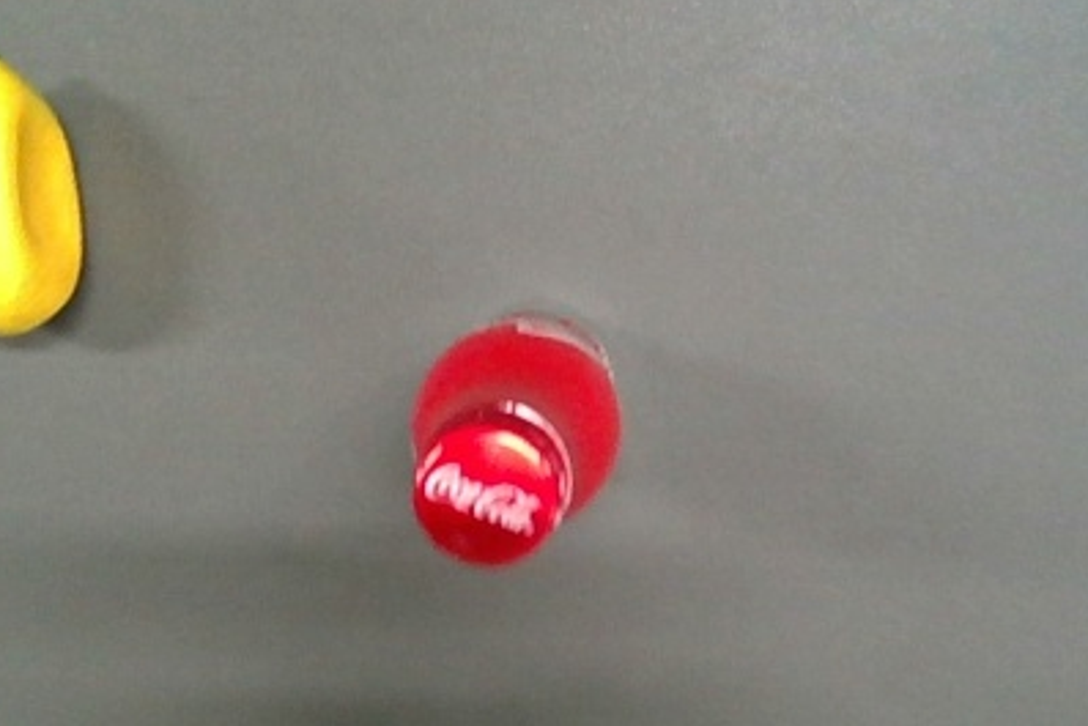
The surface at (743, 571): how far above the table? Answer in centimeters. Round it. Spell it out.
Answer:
Zero centimetres.
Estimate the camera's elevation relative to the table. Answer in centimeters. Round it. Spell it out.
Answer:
Thirty-six centimetres.
